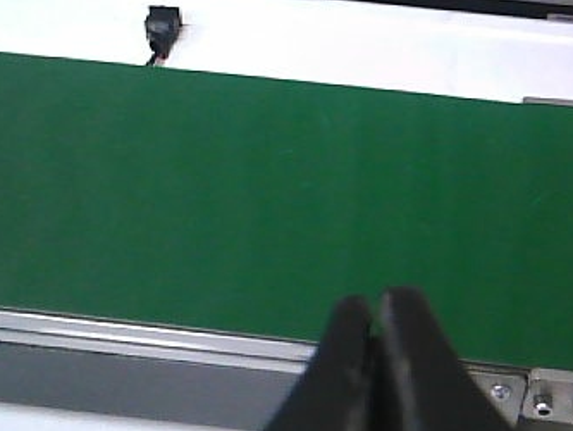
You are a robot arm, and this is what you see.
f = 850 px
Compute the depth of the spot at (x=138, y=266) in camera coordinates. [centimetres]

Around 35.2 centimetres.

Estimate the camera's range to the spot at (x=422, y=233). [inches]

Somewhere near 14.0 inches.

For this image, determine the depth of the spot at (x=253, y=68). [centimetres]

Close to 54.1 centimetres.

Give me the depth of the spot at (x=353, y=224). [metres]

Looks like 0.359 metres.

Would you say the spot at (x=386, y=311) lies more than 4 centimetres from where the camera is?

yes

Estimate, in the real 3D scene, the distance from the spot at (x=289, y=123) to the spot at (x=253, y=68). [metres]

Roughly 0.150 metres in a straight line.

